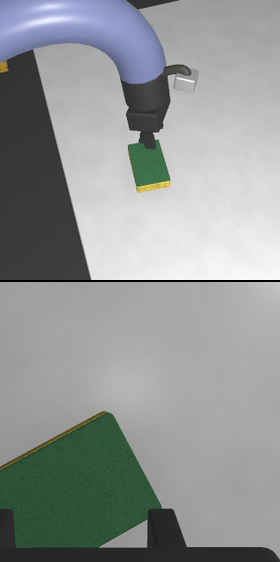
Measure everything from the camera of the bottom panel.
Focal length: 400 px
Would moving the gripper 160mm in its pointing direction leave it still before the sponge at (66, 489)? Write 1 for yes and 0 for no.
0
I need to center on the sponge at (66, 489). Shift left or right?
left
